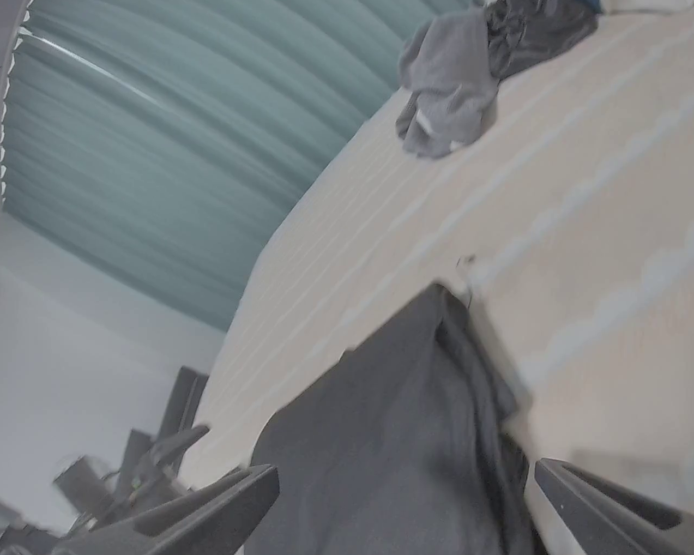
**Question:** Judging from the image, how far is the spot at pixel x=504, y=541 from the spot at pixel x=240, y=426?
A) 5.2 inches
B) 9.7 inches
C) 18.3 inches
**Answer:** C) 18.3 inches

**Question:** Checking: how far is the spot at pixel x=342, y=206 from my camera right now?
A) 10.6 inches
B) 5.0 inches
C) 48.4 inches
D) 22.7 inches
**Answer:** D) 22.7 inches

**Question:** Which has the larger distance to the camera, the spot at pixel x=275, y=149 or the spot at pixel x=314, y=194?
A) the spot at pixel x=275, y=149
B) the spot at pixel x=314, y=194
**Answer:** A) the spot at pixel x=275, y=149

**Question:** how much farther is the spot at pixel x=240, y=426 compared to the spot at pixel x=504, y=541
A) 14.4 inches
B) 9.4 inches
**Answer:** A) 14.4 inches

